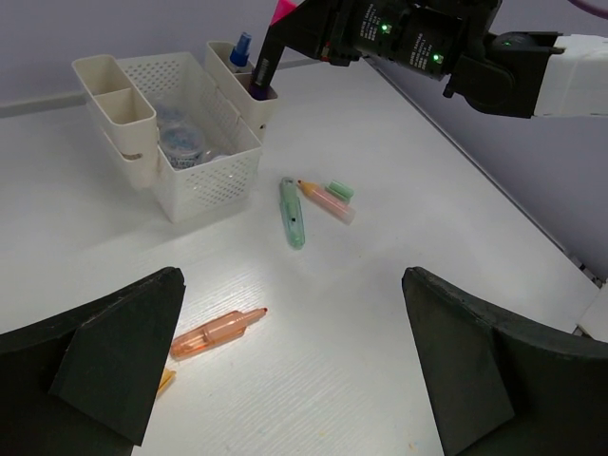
1. If I'm looking through this camera, how far away is point (126, 375) in inches? No need to be exact. Just the number.
4
2. What's the camera's distance to point (285, 263) in inches? No need to be exact. Just the number.
19
3. how far is it point (285, 263) to point (108, 185)
I need it in inches. No need to be exact. Just the number.
10
4. Measure the straight-line distance from point (329, 181) to point (518, 38). I need it in inches. No need to be exact. Just the number.
13
5. Measure the straight-line distance from point (183, 393) to point (586, 423). I need it in inches. No need to be exact. Just the number.
15
